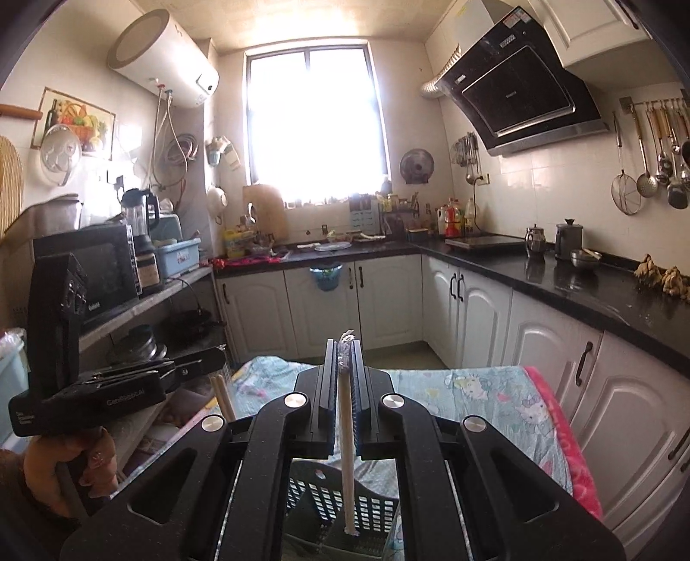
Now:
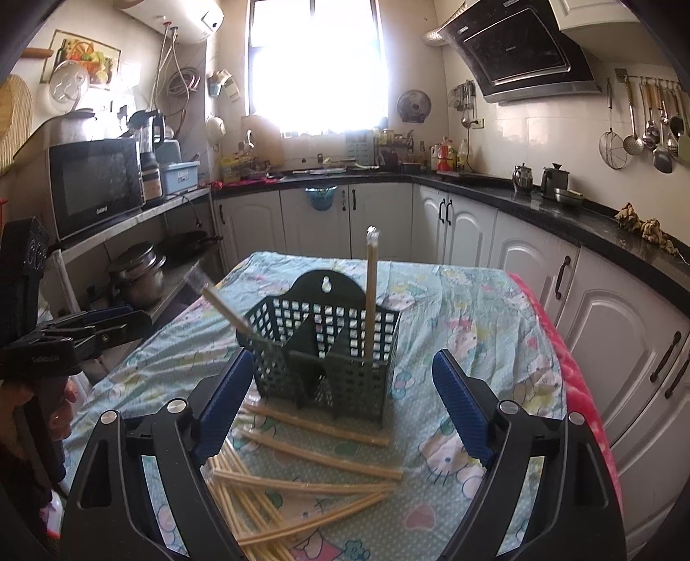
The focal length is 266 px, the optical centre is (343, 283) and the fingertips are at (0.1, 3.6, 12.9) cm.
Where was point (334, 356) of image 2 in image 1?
[331, 548]
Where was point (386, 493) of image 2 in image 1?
out of view
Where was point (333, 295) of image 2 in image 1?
[327, 481]
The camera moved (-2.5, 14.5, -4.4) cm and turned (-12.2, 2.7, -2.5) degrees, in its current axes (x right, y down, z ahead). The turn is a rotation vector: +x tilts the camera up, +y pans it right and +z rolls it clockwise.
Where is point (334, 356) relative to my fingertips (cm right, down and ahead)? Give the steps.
Same point in image 1: (331, 548)
Lens distortion: too large to triangulate
Depth ≈ 25.1 cm
Right of the camera ≈ -0.8 cm
Down from the camera ≈ 7.1 cm
Offset = (right, down, depth) − fingertips = (-0.8, 7.1, 25.1) − (0.1, 3.6, 12.9) = (-0.9, 3.5, 12.2) cm
If I closed now, would that point be between the fingertips? no
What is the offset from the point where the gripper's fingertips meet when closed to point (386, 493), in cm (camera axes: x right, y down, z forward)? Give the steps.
Same point in image 1: out of view, so can't triangulate
Depth ≈ 20.2 cm
Right of the camera ≈ 4.4 cm
Down from the camera ≈ 21.1 cm
Offset = (right, down, depth) − fingertips = (4.4, 21.1, 20.2) − (0.1, 3.6, 12.9) = (4.3, 17.5, 7.3) cm
If I closed now, would that point be between the fingertips? no
